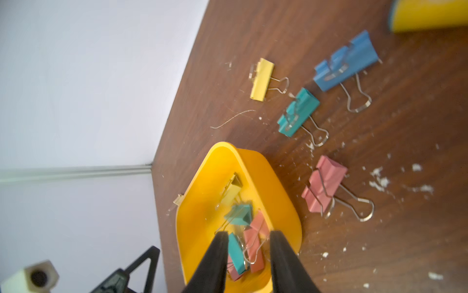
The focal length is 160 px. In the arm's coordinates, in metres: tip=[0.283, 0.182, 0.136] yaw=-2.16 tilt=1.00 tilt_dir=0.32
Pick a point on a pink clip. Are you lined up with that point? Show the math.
Pink clip: at (324, 188)
Where the gripper would land if lowered vertically: (332, 206)
Offset right in the picture: about -0.003 m
Offset up in the picture: about 0.019 m
Picture right, in the arm's axes = (cos(yaw), sin(yaw)) = (cos(-2.16), sin(-2.16)) = (-0.556, -0.831)
Picture up, in the arm's axes = (-sin(yaw), cos(yaw)) = (0.831, -0.556)
Move = offset right * picture right + offset up * picture up = -0.003 * (-0.556, -0.831) + 0.019 * (0.831, -0.556) = (0.017, -0.008) m
New position = tip + move = (0.283, 0.182) + (0.017, -0.008) = (0.300, 0.174) m
Distance to move = sqrt(0.017^2 + (-0.008)^2) = 0.019 m
Lined up (within 0.02 m)? 0.019 < 0.02, so yes
